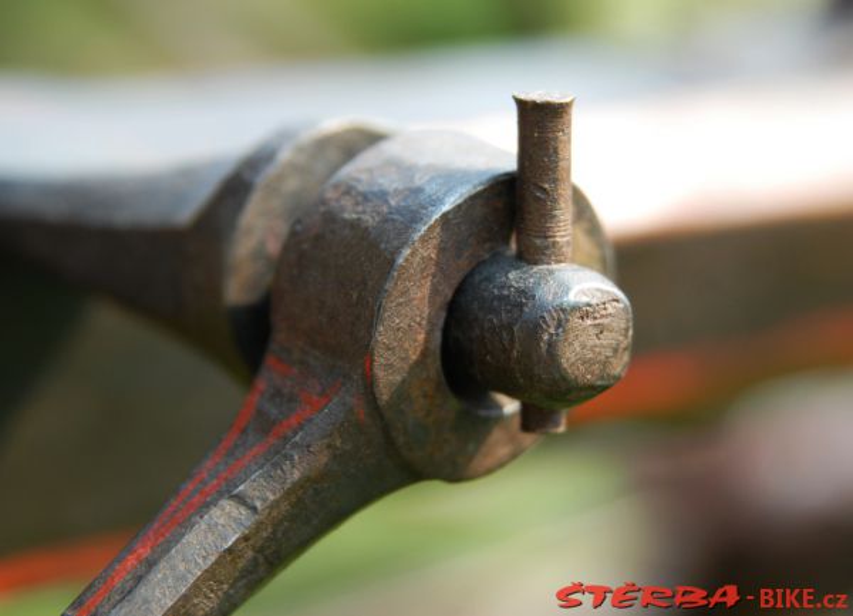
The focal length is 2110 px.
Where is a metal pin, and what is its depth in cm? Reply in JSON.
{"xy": [545, 204], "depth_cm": 24.4}
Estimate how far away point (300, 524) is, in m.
0.253
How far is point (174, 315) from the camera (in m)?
0.301
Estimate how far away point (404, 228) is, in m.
0.247
